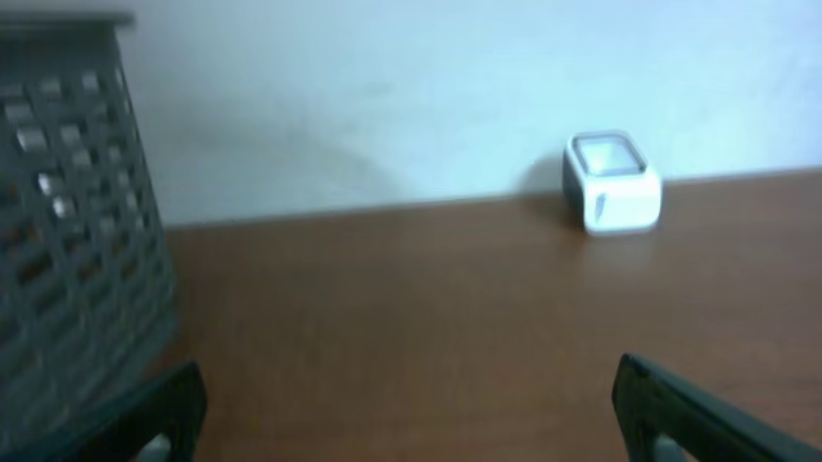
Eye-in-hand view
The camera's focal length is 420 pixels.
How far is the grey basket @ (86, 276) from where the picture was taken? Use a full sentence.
The estimated depth of the grey basket from the camera is 29.5 cm.
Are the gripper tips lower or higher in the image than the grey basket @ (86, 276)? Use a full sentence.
In the image, the gripper tips appear lower than the grey basket @ (86, 276).
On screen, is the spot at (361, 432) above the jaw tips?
No.
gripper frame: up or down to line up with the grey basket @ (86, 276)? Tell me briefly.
Move the gripper down.
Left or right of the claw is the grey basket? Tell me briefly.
Measured against the claw, the grey basket lies left.
